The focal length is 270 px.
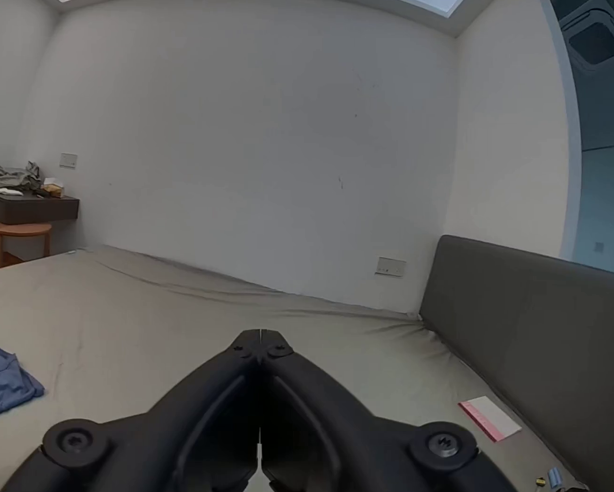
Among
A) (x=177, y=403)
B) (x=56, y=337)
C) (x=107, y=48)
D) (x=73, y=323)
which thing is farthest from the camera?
(x=107, y=48)

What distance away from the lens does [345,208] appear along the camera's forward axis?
1438mm

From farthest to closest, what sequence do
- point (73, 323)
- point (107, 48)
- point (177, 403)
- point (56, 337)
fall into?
1. point (107, 48)
2. point (73, 323)
3. point (56, 337)
4. point (177, 403)

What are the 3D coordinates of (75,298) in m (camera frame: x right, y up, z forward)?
(-0.816, -0.216, 0.707)

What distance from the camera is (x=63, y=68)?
110.5 centimetres

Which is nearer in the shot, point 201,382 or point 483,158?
point 201,382

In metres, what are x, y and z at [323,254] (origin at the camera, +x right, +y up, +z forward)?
(0.088, -0.047, 1.465)

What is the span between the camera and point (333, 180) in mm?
1412

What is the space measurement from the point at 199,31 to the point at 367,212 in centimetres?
151.8

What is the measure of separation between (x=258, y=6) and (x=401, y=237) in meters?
1.68

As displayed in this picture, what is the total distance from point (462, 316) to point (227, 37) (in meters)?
1.98

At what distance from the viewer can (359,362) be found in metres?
0.90

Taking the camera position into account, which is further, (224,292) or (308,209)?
(308,209)

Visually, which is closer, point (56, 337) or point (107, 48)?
point (56, 337)

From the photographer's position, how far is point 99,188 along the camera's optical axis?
1309 millimetres

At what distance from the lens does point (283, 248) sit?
1.45 meters

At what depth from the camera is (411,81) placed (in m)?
1.35

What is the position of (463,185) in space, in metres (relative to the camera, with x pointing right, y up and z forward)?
(0.898, 0.317, 1.347)

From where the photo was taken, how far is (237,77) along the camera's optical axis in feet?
4.21

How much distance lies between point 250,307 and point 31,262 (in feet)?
3.48

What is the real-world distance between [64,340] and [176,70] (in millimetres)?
1538

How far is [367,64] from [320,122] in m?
0.49

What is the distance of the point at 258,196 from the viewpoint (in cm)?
139.6
